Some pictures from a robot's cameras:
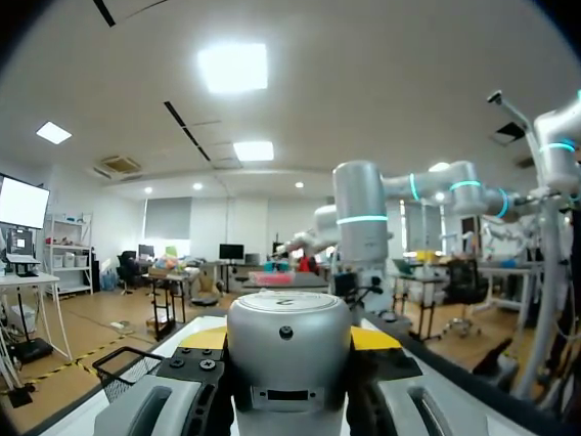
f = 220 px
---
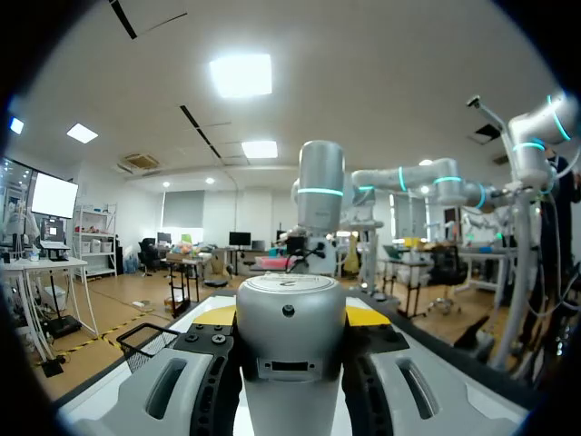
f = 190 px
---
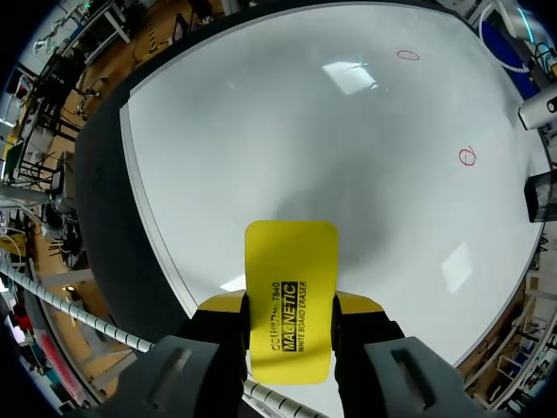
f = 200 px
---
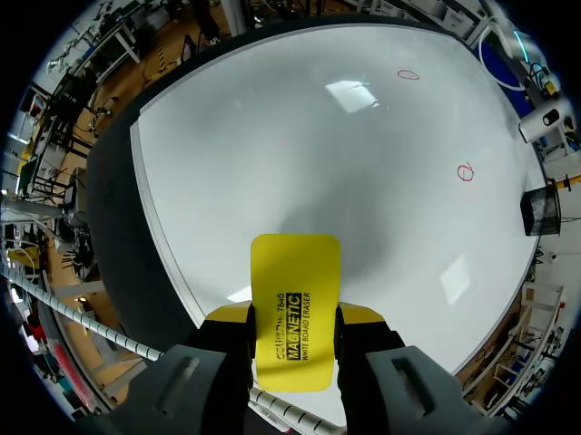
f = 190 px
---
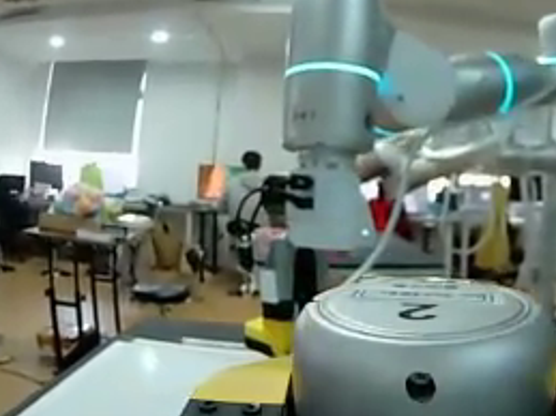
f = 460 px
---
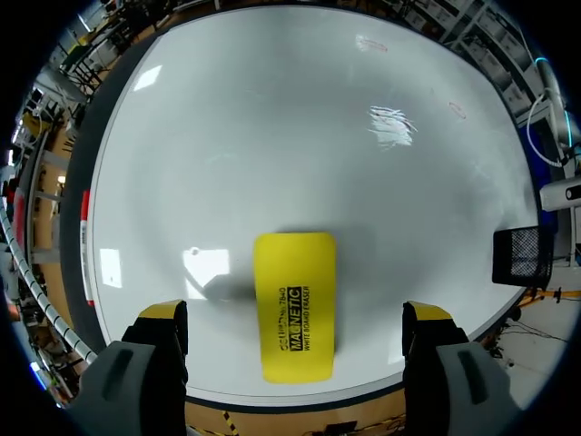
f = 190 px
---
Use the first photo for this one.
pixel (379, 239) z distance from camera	0.37m
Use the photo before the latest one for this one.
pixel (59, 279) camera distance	4.11m
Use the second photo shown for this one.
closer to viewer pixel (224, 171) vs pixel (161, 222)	Pixel (224, 171)
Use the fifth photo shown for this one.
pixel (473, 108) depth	0.59m
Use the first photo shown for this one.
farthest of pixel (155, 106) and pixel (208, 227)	Pixel (208, 227)
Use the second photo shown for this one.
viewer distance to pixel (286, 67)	1.45m
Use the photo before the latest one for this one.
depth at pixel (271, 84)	4.77m
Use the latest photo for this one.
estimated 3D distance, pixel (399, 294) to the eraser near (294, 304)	0.09m
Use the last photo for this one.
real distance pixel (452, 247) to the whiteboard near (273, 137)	0.20m
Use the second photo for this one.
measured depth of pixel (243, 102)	1.98m
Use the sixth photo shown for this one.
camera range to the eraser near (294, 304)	0.11m
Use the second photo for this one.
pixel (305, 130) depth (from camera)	2.73m
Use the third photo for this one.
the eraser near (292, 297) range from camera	0.09m
